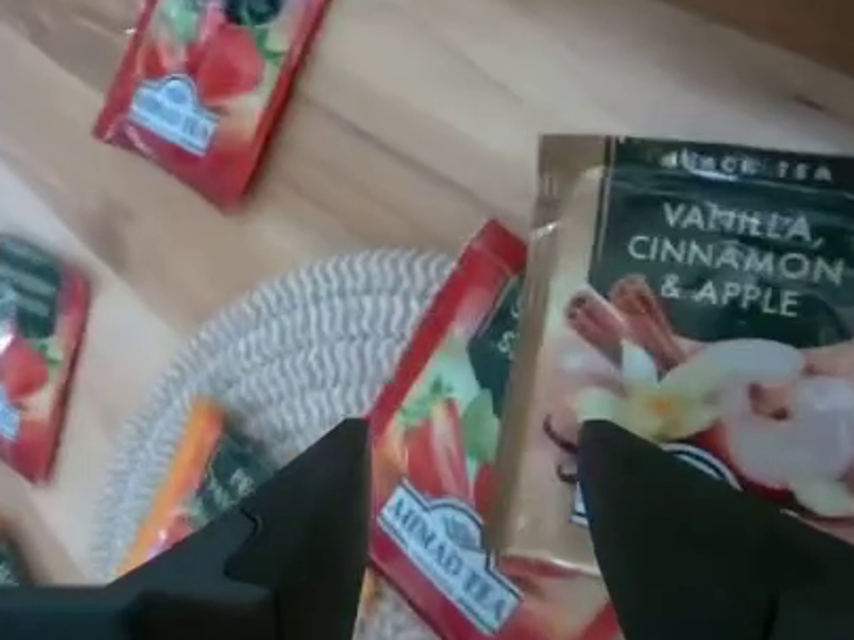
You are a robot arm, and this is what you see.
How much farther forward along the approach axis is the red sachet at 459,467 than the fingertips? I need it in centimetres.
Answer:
2.1 centimetres
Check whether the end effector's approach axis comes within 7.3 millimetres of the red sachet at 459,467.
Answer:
No
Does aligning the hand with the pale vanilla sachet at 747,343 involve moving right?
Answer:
Yes
